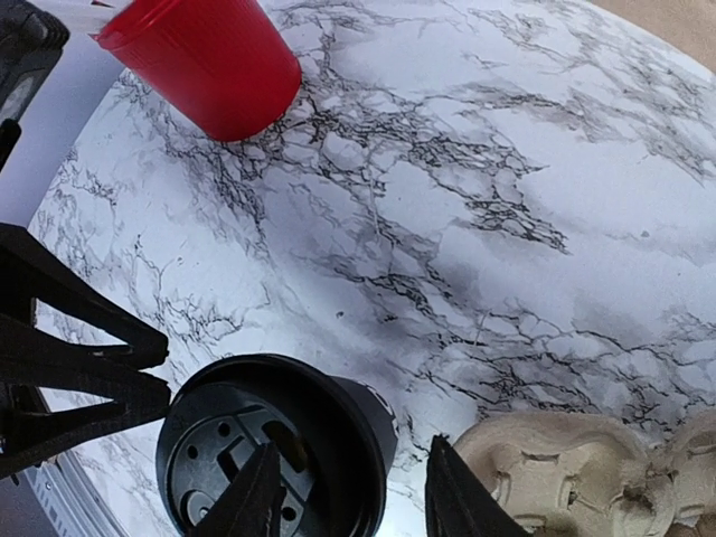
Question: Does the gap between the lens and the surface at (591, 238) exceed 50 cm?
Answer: no

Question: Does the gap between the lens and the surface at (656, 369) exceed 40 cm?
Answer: no

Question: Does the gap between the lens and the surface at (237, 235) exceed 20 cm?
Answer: yes

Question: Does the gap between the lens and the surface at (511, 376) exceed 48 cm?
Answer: no

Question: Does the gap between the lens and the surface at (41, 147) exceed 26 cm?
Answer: yes

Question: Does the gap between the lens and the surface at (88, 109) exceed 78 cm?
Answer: no

